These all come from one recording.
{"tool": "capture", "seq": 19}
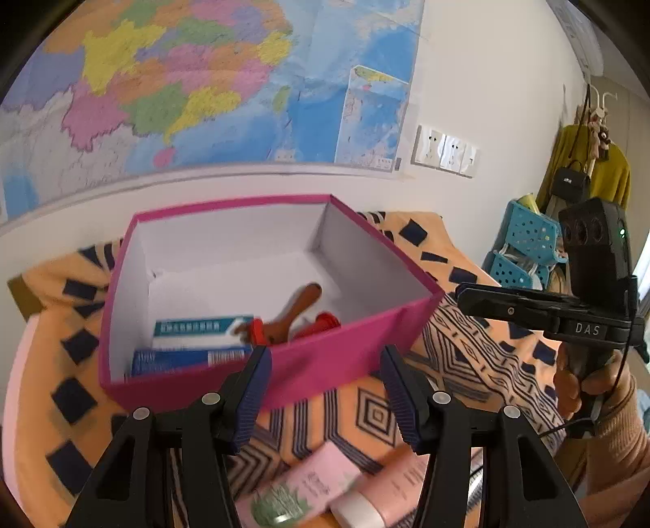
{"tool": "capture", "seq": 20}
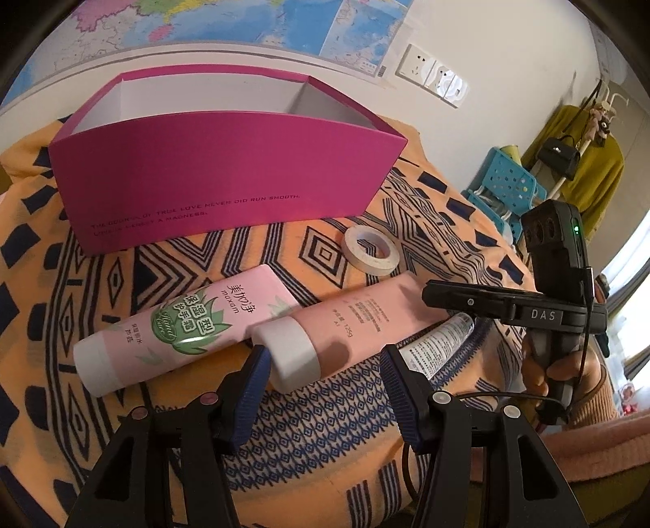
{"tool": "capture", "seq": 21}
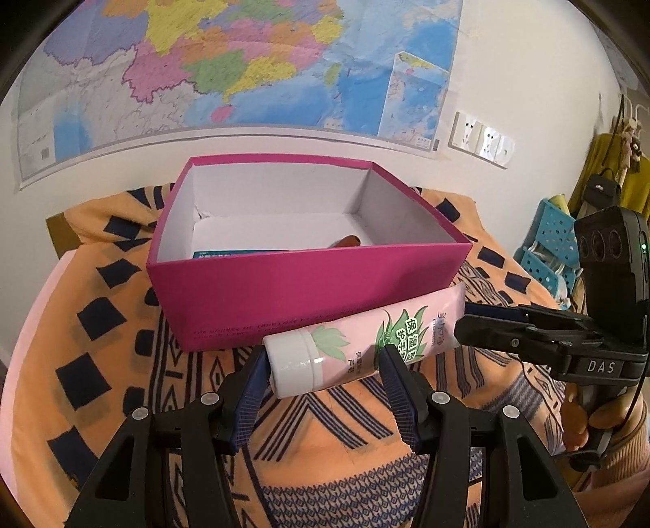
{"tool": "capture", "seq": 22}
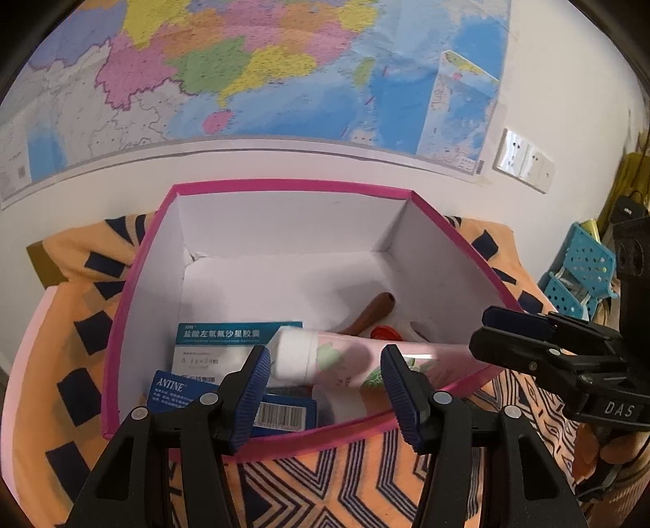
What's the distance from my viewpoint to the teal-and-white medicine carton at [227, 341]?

About 19.6 cm from the camera.

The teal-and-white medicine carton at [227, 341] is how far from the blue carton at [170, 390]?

approx 7.9 cm

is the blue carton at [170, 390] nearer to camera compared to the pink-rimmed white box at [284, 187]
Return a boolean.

true

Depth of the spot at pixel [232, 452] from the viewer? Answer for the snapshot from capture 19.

I'd estimate 6.3 cm.

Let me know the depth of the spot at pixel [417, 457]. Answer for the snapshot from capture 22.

That's 16.5 cm.

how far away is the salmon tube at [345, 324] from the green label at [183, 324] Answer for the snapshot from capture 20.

roughly 9.2 cm

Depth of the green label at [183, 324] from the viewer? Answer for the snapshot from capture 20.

That's 11.6 cm.

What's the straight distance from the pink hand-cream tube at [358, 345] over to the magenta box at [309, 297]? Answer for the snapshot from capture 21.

Somewhere around 8.4 cm.

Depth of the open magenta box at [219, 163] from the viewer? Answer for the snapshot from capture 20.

Depth: 14.2 cm.

